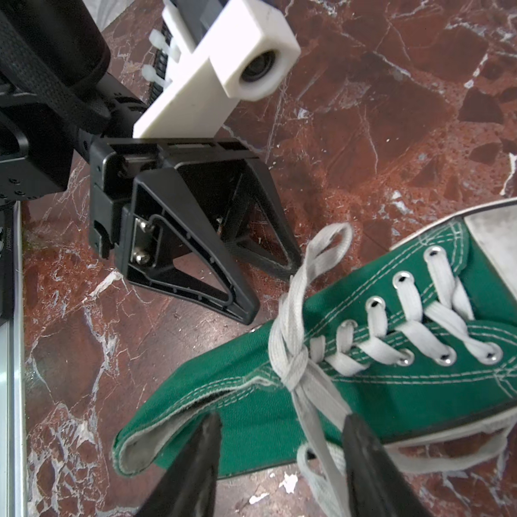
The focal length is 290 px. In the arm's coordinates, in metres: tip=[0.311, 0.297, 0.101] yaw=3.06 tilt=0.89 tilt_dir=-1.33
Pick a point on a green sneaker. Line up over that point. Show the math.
Green sneaker: pixel (465, 331)
Spot straight below the gripper: (302, 416)
Error right in the image ≈ 0.069 m
Error up in the image ≈ 0.031 m
Image right, in the arm's axes = (cos(yaw), sin(yaw)) = (cos(3.06), sin(3.06)) = (-0.997, 0.082)
Image up, in the arm's axes = (-sin(yaw), cos(yaw)) = (-0.082, -0.997)
Move = error right × image right + error up × image up = 0.069 × (-0.997, 0.082) + 0.031 × (-0.082, -0.997) = (-0.071, -0.025) m
Goal = tip + move = (0.311, 0.297) + (-0.071, -0.025) = (0.240, 0.272) m
Length of the move = √((-0.071)² + (-0.025)²) = 0.075 m
Already lined up (within 0.02 m)? 0.075 ≥ 0.02, so no
